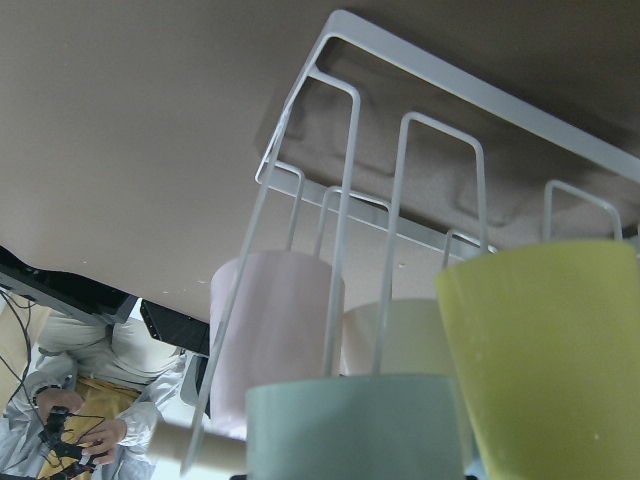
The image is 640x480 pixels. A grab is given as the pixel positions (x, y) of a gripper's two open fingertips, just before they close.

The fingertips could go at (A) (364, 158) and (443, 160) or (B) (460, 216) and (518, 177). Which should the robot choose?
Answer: B

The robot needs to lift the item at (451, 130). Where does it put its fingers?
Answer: [[392, 153], [507, 201]]

